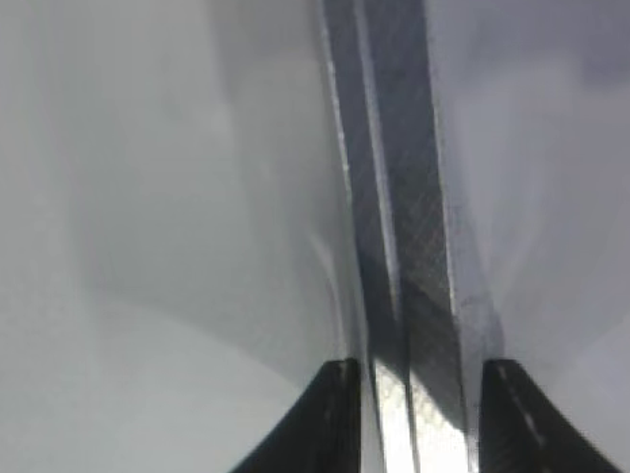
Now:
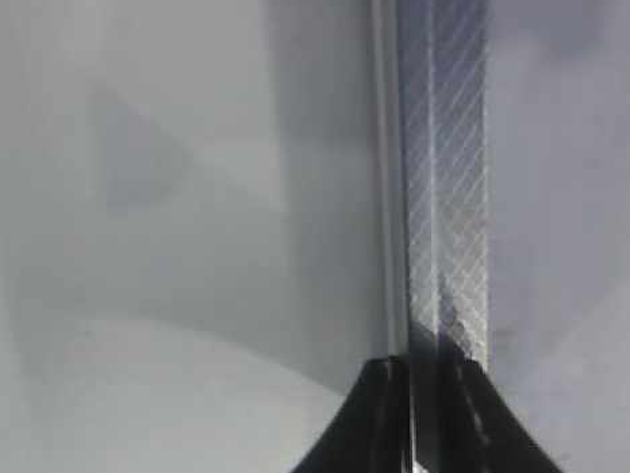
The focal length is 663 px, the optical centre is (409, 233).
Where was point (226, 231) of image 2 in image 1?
[198, 206]
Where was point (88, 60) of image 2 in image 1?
[49, 41]
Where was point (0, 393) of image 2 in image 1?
[0, 364]
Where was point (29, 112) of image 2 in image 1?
out of view
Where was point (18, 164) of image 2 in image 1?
out of view
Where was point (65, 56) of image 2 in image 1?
[27, 38]
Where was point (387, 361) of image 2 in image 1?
on the gripper
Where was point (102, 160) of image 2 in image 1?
[71, 139]
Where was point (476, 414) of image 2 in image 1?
on the gripper
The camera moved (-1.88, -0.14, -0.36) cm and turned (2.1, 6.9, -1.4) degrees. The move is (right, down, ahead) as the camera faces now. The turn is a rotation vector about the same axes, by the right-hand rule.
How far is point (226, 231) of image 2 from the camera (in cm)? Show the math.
In image 1: (198, 206)
Lens distortion: small
Without the rotation = (198, 206) rotated by (-2.1, -6.9, 1.4) degrees = (107, 223)
Shift in x = 107 - 226 = -119 px
Pixels from centre = 107 - 409 = -302 px
Depth = (focal length × move right - pixels from centre × move ahead) / shift = (663 × (-1.88) - (-302) × (-0.36)) / (-119) = (-1246.44 - 108.72) / (-119) = -1355.16 / (-119) = 11.4 cm
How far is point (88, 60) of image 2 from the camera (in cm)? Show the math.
In image 1: (49, 41)
Lens distortion: small
Without the rotation = (49, 41) rotated by (-2.1, -6.9, 1.4) degrees = (-53, 43)
Shift in x = -53 - 88 = -141 px
Pixels from centre = -53 - 409 = -462 px
Depth = (focal length × move right - pixels from centre × move ahead) / shift = (663 × (-1.88) - (-462) × (-0.36)) / (-141) = (-1246.44 - 166.32) / (-141) = -1412.76 / (-141) = 10.0 cm
